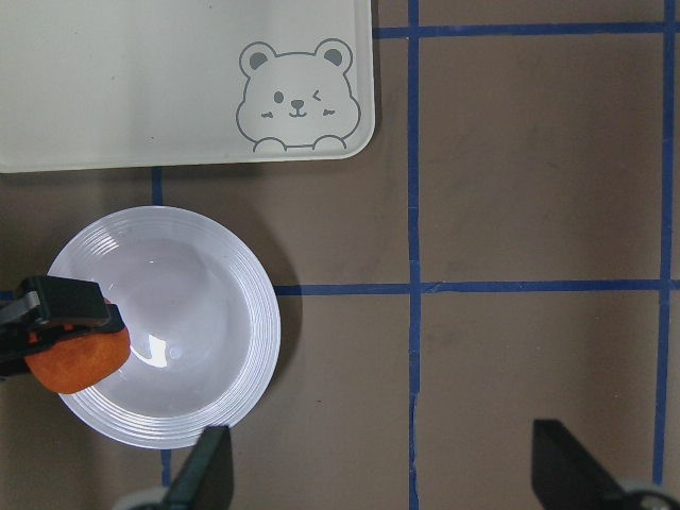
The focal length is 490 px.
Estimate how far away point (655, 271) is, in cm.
45.9
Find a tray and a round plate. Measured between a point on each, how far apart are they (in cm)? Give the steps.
Tray: at (123, 82), depth ≈ 45.5 cm
Round plate: at (192, 292), depth ≈ 46.3 cm
Offset in the image plane ≈ 20.6 cm
Depth offset = 46.3 - 45.5 = 0.8 cm
Distance = √(offset in the image plane² + depth offset²) = √(20.6² + 0.8²) = 20.6 cm
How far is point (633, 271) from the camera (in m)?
0.459
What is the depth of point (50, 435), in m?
0.483
